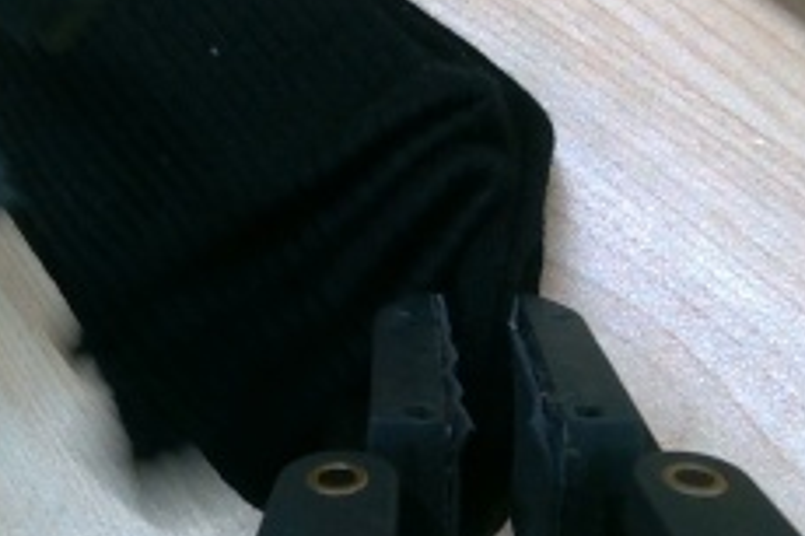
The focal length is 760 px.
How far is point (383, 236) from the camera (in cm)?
12.6
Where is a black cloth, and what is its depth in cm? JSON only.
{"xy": [271, 152], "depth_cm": 13.9}
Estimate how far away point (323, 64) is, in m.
0.14
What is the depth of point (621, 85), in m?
0.14
